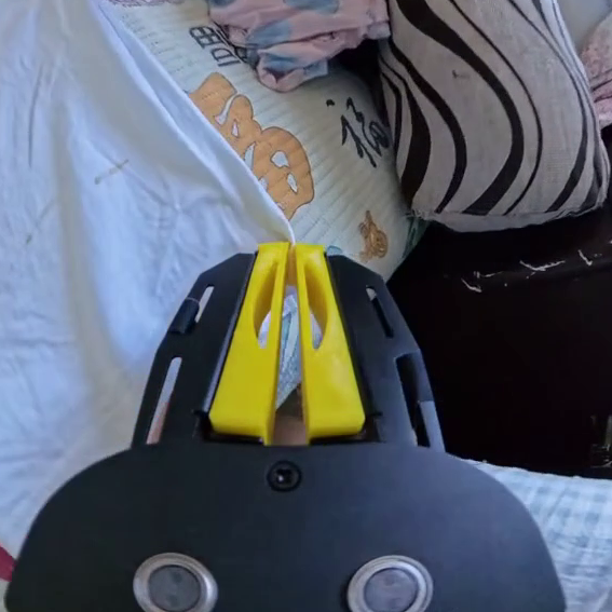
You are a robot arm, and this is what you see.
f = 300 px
distance from the surface at 232,234 to the surface at 222,149 is roughly 0.076 metres
The surface at 213,157 lies at a distance from the surface at 218,184 of about 0.025 metres.
Of the surface at 420,196 and the surface at 222,149, the camera is farther from the surface at 420,196.
Behind the surface at 193,135, at a greater camera distance, sits the surface at 442,199, by 0.087 metres.
Along the camera's viewing axis, the surface at 218,184 is 0.227 metres out.
By my estimate, the surface at 213,157 is 0.225 metres from the camera.
